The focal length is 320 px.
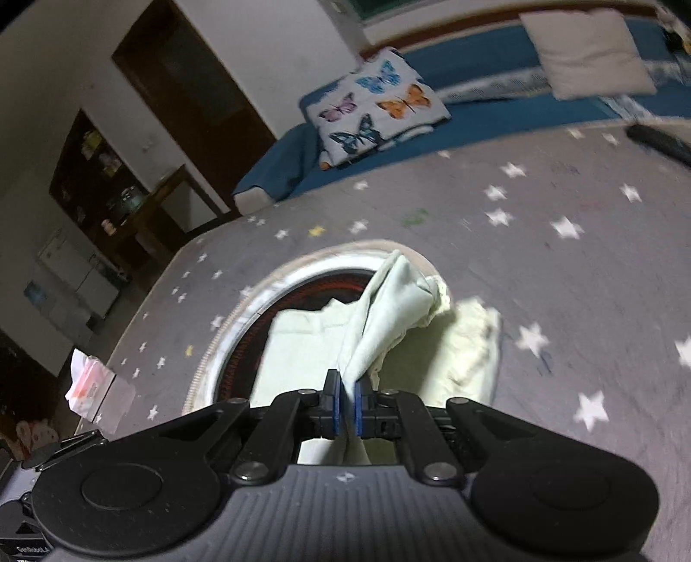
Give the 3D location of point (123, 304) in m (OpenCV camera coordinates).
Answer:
(-2.914, 0.073, 3.501)

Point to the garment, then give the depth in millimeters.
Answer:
(389, 311), 160 millimeters

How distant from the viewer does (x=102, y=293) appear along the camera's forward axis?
3706 mm

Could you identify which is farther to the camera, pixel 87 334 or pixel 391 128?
pixel 87 334

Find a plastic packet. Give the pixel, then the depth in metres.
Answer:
(97, 389), 0.486 metres

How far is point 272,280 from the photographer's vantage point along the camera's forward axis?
16.78 inches

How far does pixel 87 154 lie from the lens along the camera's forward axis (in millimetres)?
2481

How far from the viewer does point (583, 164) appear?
270 millimetres

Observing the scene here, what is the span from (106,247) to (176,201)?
1980mm

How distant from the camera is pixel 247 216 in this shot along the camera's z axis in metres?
0.66

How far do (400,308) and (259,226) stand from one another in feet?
1.59

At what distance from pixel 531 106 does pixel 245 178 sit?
1441 millimetres

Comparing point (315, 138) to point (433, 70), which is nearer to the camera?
point (433, 70)

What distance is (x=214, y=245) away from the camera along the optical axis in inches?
25.83

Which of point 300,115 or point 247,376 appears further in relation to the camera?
point 300,115

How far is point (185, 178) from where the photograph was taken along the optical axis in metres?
2.50

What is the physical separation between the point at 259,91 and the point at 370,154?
3.540ft

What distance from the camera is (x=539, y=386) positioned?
0.573 feet

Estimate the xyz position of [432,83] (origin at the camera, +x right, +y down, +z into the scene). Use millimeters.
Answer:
(458, -1132, 1369)
